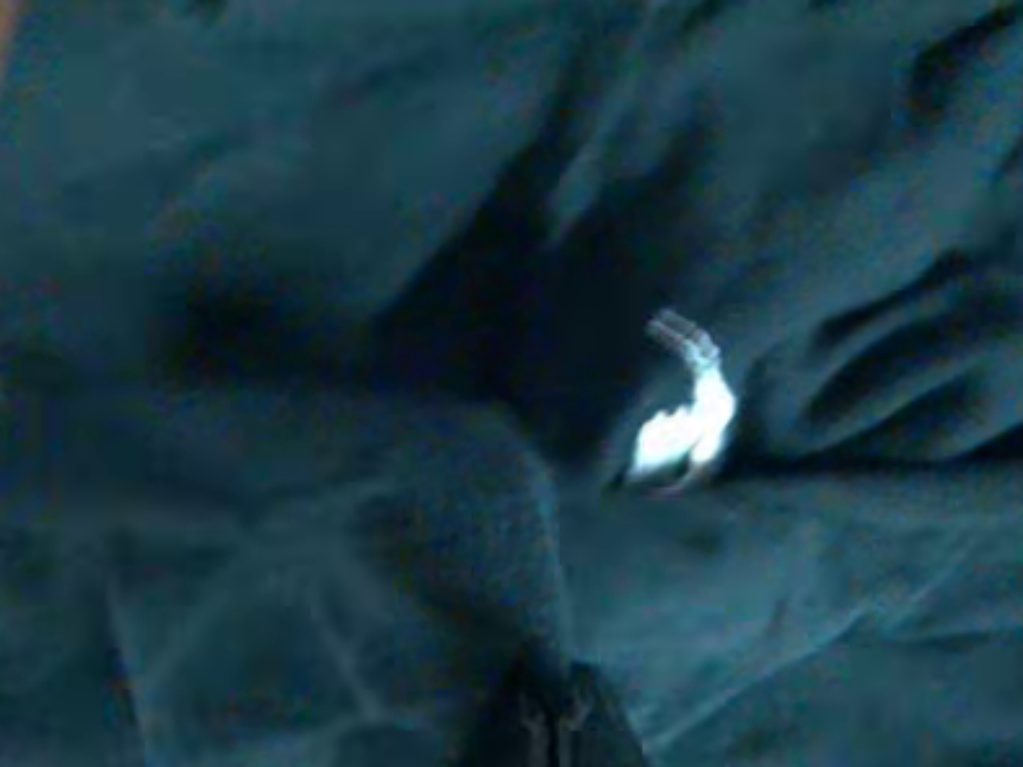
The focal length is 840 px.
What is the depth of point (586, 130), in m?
0.152
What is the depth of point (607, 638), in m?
0.143
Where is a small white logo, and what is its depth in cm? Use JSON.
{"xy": [677, 423], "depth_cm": 14.7}
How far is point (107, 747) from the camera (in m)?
0.133
